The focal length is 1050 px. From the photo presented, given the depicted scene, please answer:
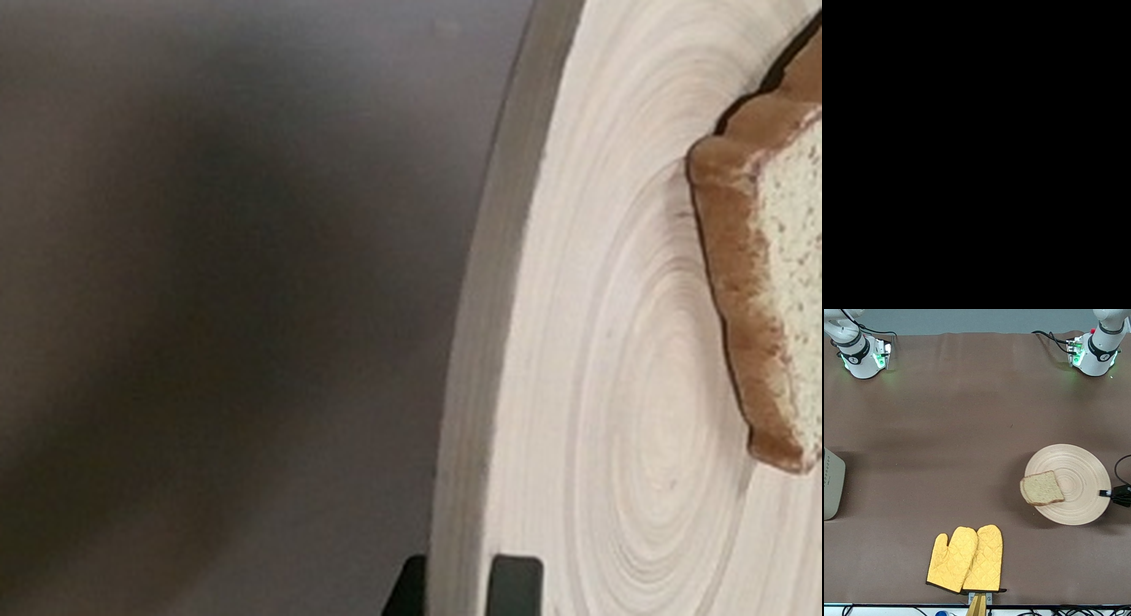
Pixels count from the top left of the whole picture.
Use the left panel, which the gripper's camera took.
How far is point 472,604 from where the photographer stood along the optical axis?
0.13m

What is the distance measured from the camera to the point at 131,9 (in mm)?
251

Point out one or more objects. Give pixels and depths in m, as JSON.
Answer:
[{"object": "plate", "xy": [590, 306], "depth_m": 0.206}]

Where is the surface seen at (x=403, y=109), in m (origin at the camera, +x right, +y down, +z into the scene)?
(-0.002, -0.064, 0.339)

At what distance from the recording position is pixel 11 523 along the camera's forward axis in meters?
0.23

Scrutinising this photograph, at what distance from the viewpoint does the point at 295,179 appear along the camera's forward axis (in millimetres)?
298

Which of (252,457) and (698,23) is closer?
(698,23)

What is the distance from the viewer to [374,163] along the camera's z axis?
1.072ft

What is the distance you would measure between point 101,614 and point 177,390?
5.3 centimetres

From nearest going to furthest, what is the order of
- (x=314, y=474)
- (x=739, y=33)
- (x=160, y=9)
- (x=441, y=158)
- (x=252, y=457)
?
(x=739, y=33), (x=160, y=9), (x=252, y=457), (x=314, y=474), (x=441, y=158)

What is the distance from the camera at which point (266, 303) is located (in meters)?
0.29

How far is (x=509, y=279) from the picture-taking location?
132mm

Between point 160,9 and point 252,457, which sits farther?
point 252,457

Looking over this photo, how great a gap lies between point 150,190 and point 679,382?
134 mm

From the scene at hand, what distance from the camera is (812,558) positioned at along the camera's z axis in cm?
31.5

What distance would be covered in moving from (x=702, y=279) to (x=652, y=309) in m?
0.03

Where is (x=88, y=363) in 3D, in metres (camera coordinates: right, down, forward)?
(-0.071, 0.012, 0.243)

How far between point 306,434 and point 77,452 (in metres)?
0.07
